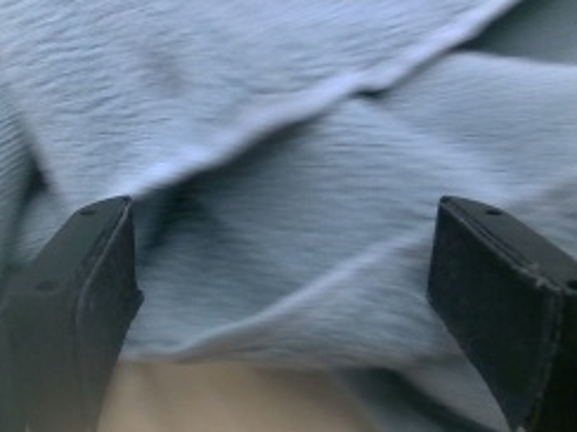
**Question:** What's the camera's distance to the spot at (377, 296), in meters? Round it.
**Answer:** 0.11 m

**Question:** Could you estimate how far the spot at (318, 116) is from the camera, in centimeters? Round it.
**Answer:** 13 cm

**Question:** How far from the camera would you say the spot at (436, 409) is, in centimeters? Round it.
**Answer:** 13 cm

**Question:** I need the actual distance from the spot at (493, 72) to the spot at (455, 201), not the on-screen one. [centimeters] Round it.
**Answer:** 7 cm

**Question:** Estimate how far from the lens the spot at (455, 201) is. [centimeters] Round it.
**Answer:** 10 cm

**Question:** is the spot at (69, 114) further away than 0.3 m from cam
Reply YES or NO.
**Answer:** NO

